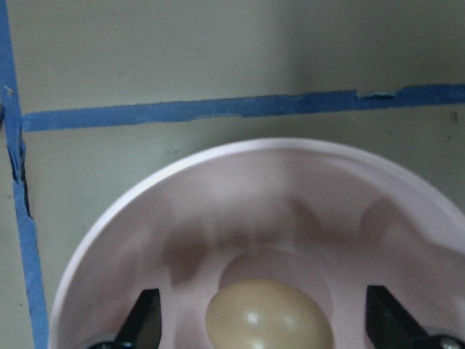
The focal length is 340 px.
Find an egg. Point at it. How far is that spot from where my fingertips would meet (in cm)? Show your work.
Where the fingertips would meet: at (260, 296), depth: about 16.0 cm
Egg: at (254, 313), depth: about 14.4 cm
Ahead = object depth - fingertip depth = 14.4 - 16.0 = -1.6 cm
Right of the fingertips: about -0.4 cm
Down from the fingertips: about 0.1 cm
Total distance = sqrt(ahead^2 + right^2 + down^2) = sqrt((-1.6)^2 + (-0.4)^2 + 0.1^2) = 1.7 cm
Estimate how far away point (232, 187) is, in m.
0.160
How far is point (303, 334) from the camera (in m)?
0.142
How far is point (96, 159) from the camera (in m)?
0.169
